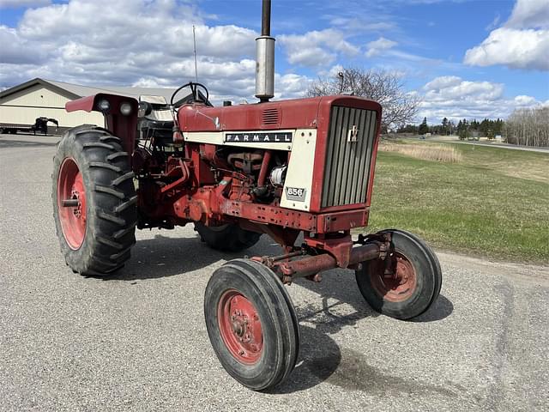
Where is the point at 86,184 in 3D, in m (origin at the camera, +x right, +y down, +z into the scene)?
(-1.74, -0.19, 4.27)

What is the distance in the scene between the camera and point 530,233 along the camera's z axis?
7.46 meters

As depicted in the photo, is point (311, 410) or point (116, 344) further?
point (116, 344)

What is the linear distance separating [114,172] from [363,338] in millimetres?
2644

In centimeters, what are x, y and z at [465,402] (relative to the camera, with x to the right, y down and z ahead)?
(114, 118, 277)

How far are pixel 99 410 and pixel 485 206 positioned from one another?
9654 mm

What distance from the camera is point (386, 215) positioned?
853cm

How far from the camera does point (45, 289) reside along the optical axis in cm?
430

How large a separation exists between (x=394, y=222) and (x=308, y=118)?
5.04 metres

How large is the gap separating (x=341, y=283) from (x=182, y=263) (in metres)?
1.85

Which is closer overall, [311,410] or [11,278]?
[311,410]

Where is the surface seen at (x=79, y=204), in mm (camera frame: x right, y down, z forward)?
(-2019, -13, 4777)

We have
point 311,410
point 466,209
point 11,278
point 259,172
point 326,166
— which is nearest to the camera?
point 311,410

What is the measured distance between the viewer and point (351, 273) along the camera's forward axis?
5.14 m

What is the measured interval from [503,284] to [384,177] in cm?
1181

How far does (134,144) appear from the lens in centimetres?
507

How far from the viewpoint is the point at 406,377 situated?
3.03m

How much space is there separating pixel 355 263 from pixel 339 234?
27 cm

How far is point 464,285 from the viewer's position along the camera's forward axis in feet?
16.0

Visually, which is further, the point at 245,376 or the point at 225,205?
the point at 225,205

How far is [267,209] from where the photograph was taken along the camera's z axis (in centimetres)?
365

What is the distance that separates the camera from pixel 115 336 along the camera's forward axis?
3455 millimetres

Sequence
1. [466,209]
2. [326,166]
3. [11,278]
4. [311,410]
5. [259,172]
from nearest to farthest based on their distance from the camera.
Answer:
[311,410]
[326,166]
[259,172]
[11,278]
[466,209]
